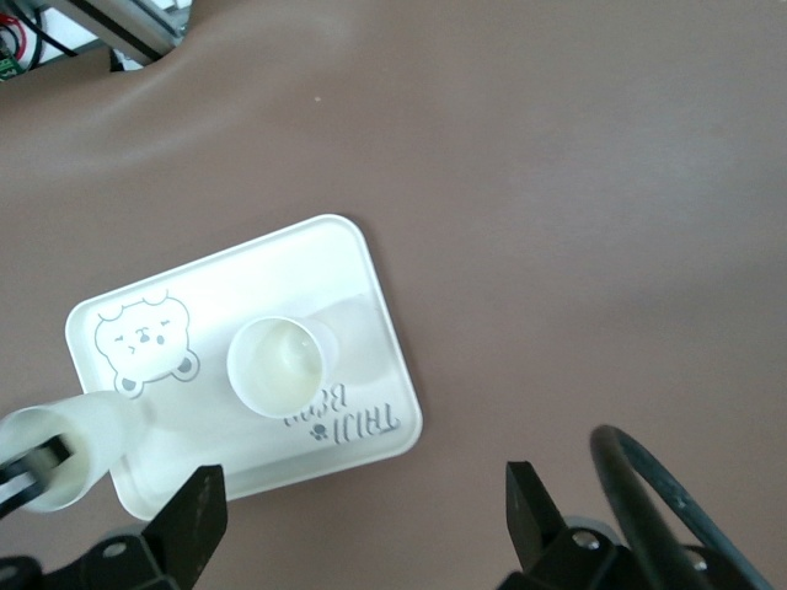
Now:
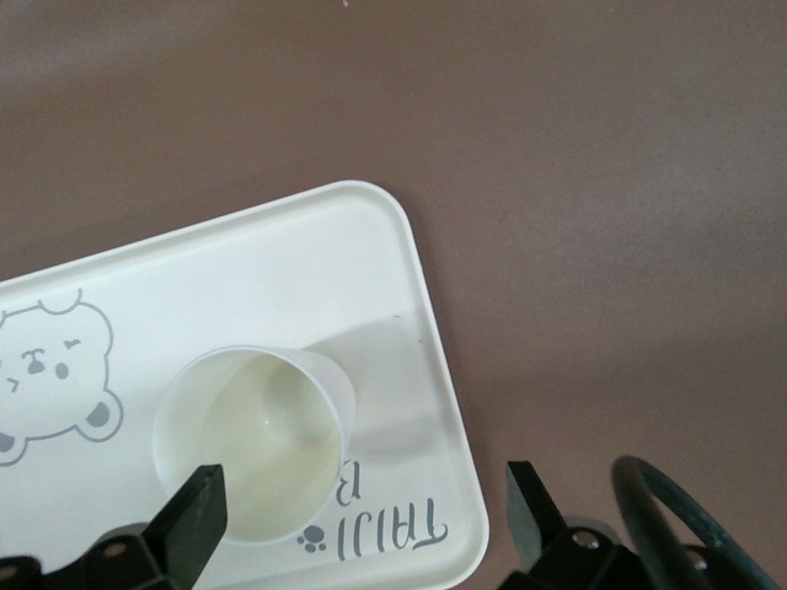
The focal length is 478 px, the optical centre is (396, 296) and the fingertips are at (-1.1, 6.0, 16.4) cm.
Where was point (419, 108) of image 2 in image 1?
[368, 165]
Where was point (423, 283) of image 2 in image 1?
[374, 274]
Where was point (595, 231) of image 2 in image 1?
[479, 235]
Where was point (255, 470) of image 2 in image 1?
[281, 388]
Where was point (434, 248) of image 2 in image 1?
[381, 251]
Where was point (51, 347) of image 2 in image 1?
[152, 325]
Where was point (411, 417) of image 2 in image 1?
[372, 355]
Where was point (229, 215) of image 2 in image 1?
[254, 240]
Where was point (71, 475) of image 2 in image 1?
[172, 402]
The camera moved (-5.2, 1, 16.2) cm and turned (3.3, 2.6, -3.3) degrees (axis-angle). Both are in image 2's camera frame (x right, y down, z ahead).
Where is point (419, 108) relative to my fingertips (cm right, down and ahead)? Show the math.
Match in image 1: (368, 165)
Lens distortion: small
Without the rotation = (368, 165) rotated by (-3.3, -2.6, 3.3) degrees = (353, 192)
Disparity in y = 192 - 108 = 84 px
Pixels from centre = 192 - 296 = -104 px
Depth = (focal length * move down - pixels from centre * move ahead) / disparity = (478 * 1 - (-104) * 16.2) / 84 = (478 - (-1684.8)) / 84 = 2162.8 / 84 = 25.7 cm
Right of the camera = (x - centre x) * depth / focal length = (419 - 396) * 25.7 / 478 = 1.2 cm
Down from the camera = (y - centre y) * depth / focal length = (108 - 296) * 25.7 / 478 = -10.1 cm
From the fingertips = (right, down, depth) - fingertips = (1.2, -10.1, 25.7) - (-1.1, 6.0, 16.4) = (2.3, -16.1, 9.3) cm
Between the fingers? no
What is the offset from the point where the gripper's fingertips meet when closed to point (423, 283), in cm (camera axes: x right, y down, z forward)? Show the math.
Match in image 1: (374, 274)
Lens distortion: small
Without the rotation = (374, 274) rotated by (-3.3, -2.6, 3.3) degrees = (353, 300)
Disparity in x = 353 - 423 = -70 px
Pixels from centre = 353 - 396 = -43 px
Depth = (focal length * move right - pixels from centre * move ahead) / disparity = (478 * (-5.2) - (-43) * 16.2) / (-70) = (-2485.6 - (-696.6)) / (-70) = -1789 / (-70) = 25.6 cm
Right of the camera = (x - centre x) * depth / focal length = (423 - 396) * 25.6 / 478 = 1.4 cm
Down from the camera = (y - centre y) * depth / focal length = (283 - 296) * 25.6 / 478 = -0.7 cm
From the fingertips = (right, down, depth) - fingertips = (1.4, -0.7, 25.6) - (-1.1, 6.0, 16.4) = (2.5, -6.7, 9.2) cm
Between the fingers? no
